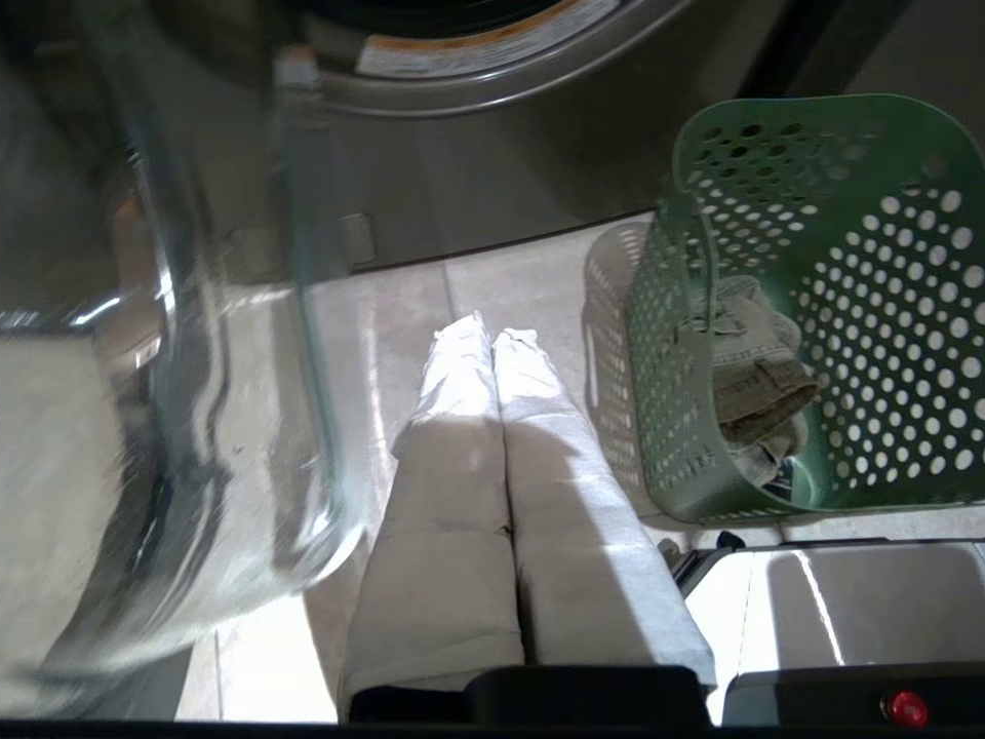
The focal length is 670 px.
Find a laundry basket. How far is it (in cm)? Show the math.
Position in the image: (835, 198)
Opposite edges: (847, 96), (864, 510)
Span in the image = √((864 − 847)² + (510 − 96)²) = 414 px
Real span ≈ 40.8 cm
Depth = focal length × real span ÷ span in the image = 670 × 40.8 ÷ 414 = 66.0 cm
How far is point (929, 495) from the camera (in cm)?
58.8
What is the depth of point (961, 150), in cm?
58.1
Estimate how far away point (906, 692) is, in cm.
48.5
